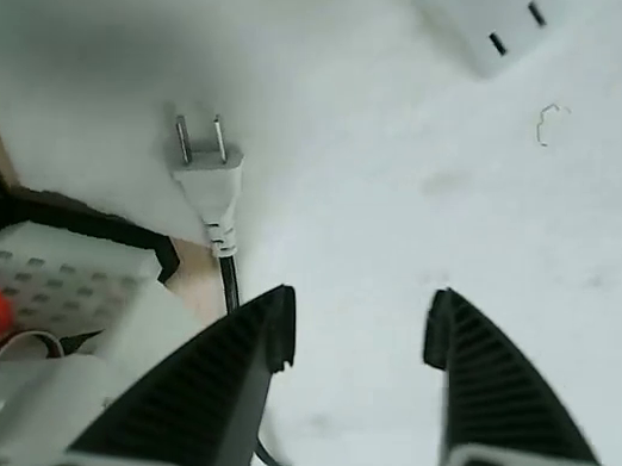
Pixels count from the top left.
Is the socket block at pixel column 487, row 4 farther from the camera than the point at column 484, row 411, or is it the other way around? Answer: I'd go with the socket block at pixel column 487, row 4.
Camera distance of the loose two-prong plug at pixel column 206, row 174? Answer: The camera is 0.189 meters from the loose two-prong plug at pixel column 206, row 174.
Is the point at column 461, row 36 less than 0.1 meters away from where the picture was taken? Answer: No
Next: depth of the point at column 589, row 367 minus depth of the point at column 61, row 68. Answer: The point at column 589, row 367 is 0.068 meters farther back.
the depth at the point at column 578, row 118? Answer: Its depth is about 0.190 meters.
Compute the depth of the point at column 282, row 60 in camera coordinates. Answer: Somewhere near 0.175 meters.
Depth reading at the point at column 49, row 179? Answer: 0.186 meters.
